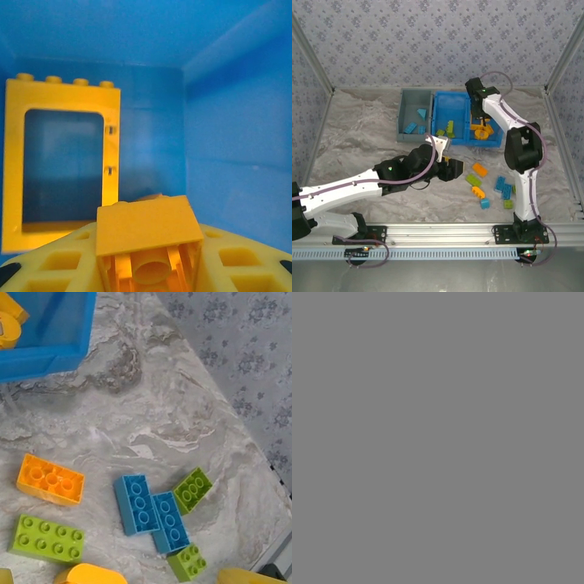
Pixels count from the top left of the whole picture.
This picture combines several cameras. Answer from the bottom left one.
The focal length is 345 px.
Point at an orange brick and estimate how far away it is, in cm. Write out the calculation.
Position in the image: (52, 479)
Edges: (19, 470), (82, 494)
Span in the image = √((82 − 19)² + (494 − 470)²) = 67 px
Physical span ≈ 6.5 cm
Depth = focal length × physical span / span in the image = 345 × 6.5 / 67 = 33.5 cm
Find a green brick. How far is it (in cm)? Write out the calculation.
Position in the image: (46, 538)
Edges: (13, 532), (83, 549)
Span in the image = √((83 − 13)² + (549 − 532)²) = 72 px
Physical span ≈ 6.6 cm
Depth = focal length × physical span / span in the image = 345 × 6.6 / 72 = 31.6 cm
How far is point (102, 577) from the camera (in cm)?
30.4
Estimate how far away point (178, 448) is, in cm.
46.9
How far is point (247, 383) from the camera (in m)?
0.626
